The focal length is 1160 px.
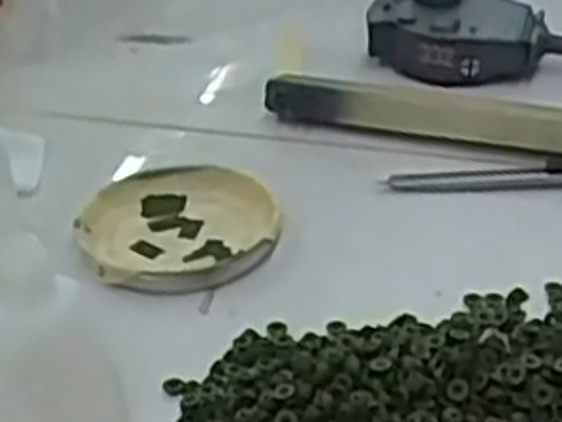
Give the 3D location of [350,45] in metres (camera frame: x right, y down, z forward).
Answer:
(0.040, -0.095, 0.678)

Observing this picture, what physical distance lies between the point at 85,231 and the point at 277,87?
12.6cm

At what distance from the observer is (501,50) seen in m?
0.568

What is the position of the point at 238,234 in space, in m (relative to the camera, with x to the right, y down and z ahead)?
(-0.017, 0.010, 0.467)

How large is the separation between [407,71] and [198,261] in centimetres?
18.6

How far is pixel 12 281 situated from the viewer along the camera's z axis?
0.324 meters

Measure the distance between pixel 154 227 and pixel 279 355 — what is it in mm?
108

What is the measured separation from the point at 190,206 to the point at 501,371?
0.170 meters

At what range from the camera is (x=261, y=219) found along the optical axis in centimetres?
47.0

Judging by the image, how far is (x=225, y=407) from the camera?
1.220 feet

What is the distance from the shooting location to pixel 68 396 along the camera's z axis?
337 mm

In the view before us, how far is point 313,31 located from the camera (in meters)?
0.681

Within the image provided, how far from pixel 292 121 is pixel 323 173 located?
4.1 cm

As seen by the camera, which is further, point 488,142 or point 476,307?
point 488,142

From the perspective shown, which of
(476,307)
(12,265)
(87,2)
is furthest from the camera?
(87,2)

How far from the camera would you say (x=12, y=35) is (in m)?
0.614

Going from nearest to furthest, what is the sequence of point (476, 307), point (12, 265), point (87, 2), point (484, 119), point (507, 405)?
1. point (12, 265)
2. point (507, 405)
3. point (476, 307)
4. point (484, 119)
5. point (87, 2)

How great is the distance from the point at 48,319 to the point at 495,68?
1.027 feet

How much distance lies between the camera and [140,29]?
637mm

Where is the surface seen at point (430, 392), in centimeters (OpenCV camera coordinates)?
(4.8, 5.8, 36.4)

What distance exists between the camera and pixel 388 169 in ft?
1.664

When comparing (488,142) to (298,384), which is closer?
(298,384)

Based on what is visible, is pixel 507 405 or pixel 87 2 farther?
pixel 87 2
